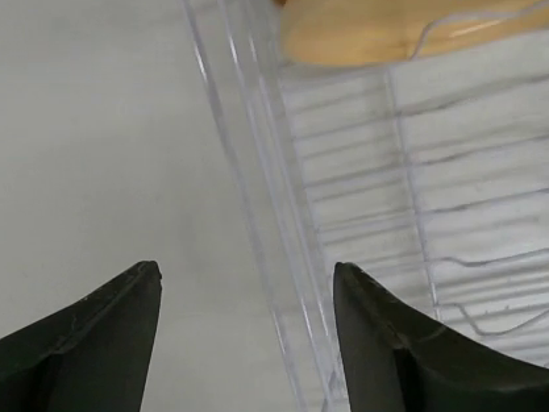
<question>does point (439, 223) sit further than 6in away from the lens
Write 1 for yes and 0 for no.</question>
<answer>1</answer>
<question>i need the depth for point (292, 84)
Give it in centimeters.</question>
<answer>31.8cm</answer>
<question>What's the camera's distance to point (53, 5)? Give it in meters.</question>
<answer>0.323m</answer>
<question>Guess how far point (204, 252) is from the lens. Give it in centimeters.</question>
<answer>35.8cm</answer>
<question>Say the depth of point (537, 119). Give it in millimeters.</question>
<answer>305mm</answer>
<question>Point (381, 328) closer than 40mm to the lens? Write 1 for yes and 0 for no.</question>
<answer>0</answer>
